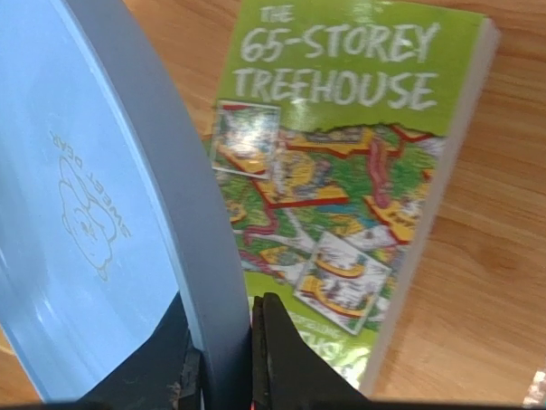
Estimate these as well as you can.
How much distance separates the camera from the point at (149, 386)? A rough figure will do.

0.08 meters.

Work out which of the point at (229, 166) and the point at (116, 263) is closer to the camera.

The point at (116, 263).

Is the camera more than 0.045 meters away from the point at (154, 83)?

Yes.

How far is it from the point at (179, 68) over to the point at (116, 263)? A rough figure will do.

0.22 meters.

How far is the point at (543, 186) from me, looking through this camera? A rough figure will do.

0.27 meters.

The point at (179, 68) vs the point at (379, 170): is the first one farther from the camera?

Yes.

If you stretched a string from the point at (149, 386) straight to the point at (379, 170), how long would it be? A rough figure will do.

0.21 meters.

